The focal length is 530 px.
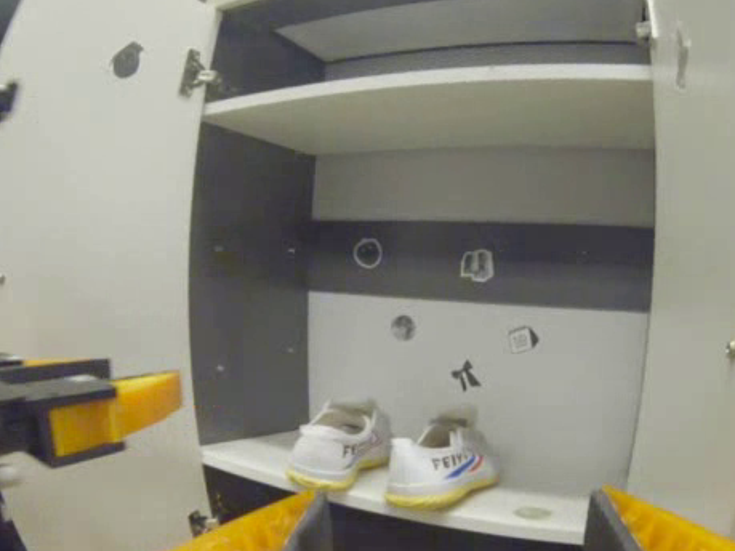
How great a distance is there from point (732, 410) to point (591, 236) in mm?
497

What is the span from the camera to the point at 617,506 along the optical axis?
4.74 inches

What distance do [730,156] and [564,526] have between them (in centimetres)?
39.4

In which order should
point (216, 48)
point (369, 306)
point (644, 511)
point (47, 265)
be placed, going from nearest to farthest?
point (644, 511) → point (47, 265) → point (216, 48) → point (369, 306)

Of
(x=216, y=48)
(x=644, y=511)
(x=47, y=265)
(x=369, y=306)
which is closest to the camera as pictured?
(x=644, y=511)

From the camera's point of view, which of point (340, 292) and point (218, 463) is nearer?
point (218, 463)

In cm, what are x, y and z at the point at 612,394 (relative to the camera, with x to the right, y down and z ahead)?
(30.9, 17.3, 58.4)

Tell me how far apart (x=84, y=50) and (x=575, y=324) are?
0.66 metres

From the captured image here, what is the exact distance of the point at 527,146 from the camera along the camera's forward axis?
62.3 cm

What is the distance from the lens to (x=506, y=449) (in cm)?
65.1

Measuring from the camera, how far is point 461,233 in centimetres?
68.3

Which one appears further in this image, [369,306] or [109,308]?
[369,306]

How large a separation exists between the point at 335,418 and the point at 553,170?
1.445ft

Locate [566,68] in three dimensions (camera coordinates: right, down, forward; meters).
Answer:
(0.154, -0.195, 0.366)

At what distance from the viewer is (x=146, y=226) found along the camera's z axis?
494 millimetres

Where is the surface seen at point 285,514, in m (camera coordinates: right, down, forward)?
(-0.026, 0.078, 0.134)

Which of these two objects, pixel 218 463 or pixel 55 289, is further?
pixel 218 463

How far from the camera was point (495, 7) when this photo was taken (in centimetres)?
51.5

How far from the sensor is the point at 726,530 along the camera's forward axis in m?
0.12

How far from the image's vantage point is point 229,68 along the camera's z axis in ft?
1.86

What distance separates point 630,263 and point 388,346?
0.36 m

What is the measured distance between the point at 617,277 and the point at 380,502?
0.41 m

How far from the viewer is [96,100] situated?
16.45 inches
